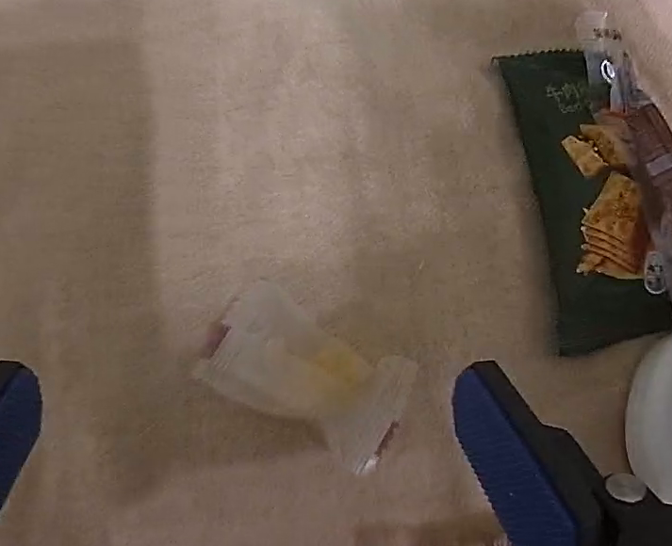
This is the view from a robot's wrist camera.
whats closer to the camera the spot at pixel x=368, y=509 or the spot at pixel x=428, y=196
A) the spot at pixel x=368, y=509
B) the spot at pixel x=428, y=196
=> A) the spot at pixel x=368, y=509
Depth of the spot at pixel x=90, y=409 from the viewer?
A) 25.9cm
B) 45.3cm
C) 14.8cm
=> C) 14.8cm
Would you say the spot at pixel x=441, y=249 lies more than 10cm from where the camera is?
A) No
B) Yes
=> B) Yes
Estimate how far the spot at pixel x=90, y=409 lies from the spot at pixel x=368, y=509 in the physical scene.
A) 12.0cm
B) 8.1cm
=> B) 8.1cm
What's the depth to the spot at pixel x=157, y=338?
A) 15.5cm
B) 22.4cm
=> A) 15.5cm
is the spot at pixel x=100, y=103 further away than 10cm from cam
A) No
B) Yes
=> B) Yes
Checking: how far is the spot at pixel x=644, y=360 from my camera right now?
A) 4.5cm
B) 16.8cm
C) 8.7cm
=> B) 16.8cm
